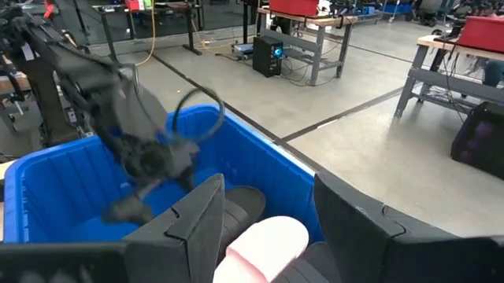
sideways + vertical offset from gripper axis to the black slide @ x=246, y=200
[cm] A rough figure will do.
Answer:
2 cm to the left; 24 cm down
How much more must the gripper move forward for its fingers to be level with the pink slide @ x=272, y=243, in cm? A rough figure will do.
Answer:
about 25 cm
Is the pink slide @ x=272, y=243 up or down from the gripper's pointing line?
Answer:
down
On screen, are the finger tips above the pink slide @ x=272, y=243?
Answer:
yes
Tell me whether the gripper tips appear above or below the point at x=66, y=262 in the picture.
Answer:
above
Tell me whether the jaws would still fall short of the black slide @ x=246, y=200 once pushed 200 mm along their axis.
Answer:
yes
